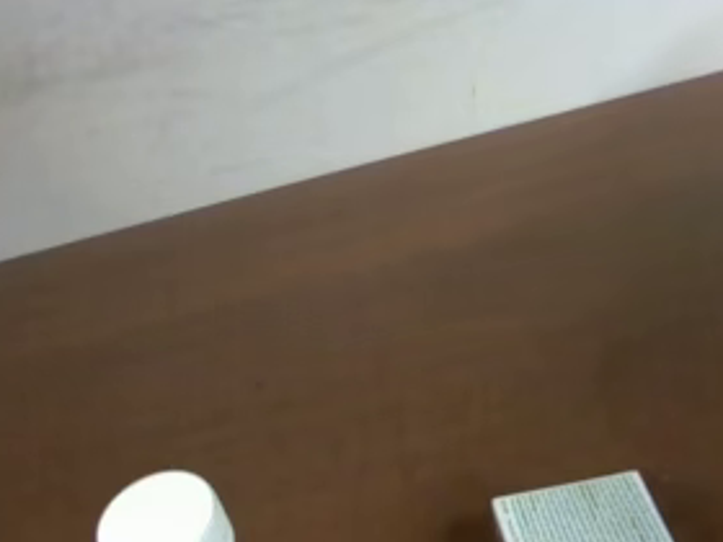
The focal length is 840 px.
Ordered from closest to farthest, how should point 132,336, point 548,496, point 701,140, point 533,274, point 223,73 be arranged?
point 548,496
point 533,274
point 132,336
point 701,140
point 223,73

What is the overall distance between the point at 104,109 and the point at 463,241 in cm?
28.2

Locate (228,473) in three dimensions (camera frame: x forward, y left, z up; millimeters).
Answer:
(378, 60, -92)

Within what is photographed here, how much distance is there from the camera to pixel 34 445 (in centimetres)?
42.9

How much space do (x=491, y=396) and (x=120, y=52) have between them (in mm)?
372

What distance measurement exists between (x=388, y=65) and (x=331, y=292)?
20.6 centimetres

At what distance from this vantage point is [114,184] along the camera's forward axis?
0.63 meters

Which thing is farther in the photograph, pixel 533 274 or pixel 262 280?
pixel 262 280

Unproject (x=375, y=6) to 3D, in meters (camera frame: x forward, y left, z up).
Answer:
(0.593, -0.009, 0.187)

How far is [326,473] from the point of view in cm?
36.4

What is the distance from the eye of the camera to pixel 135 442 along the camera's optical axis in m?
0.41

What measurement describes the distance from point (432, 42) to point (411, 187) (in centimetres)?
10.9

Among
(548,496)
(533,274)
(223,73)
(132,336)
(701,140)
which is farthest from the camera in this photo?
(223,73)

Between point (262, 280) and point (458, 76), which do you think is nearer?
point (262, 280)

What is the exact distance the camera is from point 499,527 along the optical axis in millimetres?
284

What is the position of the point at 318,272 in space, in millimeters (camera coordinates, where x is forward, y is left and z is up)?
(518, 27, -1)

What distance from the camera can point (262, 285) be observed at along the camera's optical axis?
52.1cm

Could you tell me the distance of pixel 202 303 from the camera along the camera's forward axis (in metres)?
0.52

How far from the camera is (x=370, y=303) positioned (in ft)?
1.56

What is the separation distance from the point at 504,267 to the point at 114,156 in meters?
0.31

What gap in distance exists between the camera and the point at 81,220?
2.106 ft

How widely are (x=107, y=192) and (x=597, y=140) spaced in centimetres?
36.2

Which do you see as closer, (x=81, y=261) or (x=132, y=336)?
(x=132, y=336)
